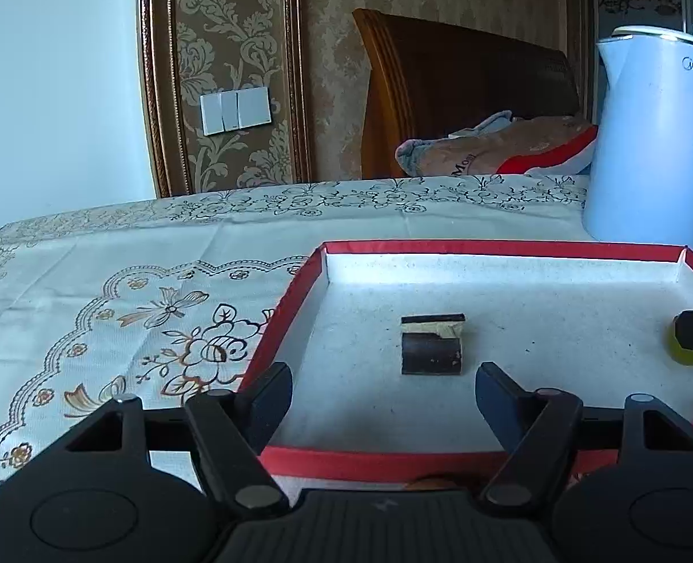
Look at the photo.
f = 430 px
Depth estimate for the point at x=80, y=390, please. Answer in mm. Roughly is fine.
236
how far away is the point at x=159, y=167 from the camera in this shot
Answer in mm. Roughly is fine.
801
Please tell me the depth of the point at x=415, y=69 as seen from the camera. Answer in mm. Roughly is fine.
1159
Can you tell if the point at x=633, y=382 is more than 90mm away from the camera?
Yes
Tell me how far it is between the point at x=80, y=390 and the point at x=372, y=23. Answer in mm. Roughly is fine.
1166
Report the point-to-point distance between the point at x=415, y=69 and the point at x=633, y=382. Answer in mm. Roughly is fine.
1181
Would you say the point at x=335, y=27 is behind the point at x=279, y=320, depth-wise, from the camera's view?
Yes
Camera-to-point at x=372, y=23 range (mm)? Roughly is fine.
1053
